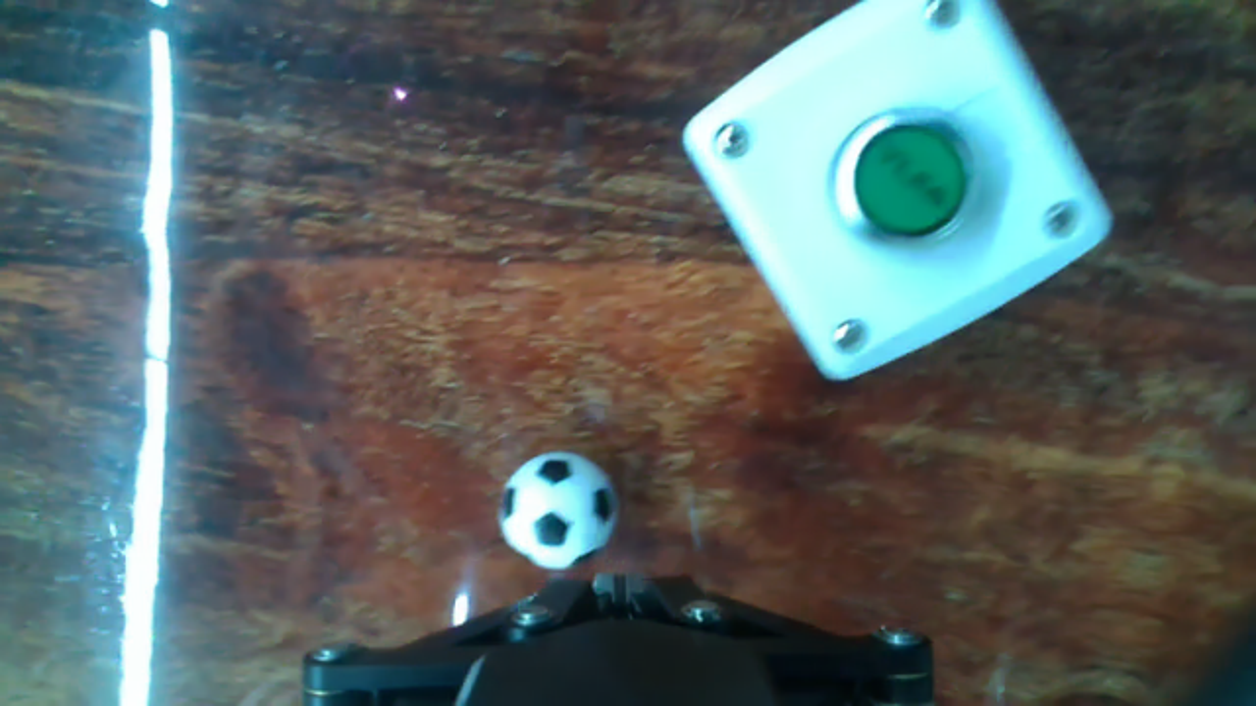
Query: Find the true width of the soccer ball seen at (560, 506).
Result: 3.4 cm
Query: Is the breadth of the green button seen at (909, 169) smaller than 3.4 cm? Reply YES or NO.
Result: YES
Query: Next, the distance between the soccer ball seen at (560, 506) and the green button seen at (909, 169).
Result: 13.9 cm
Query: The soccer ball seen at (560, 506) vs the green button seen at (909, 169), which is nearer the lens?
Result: The green button
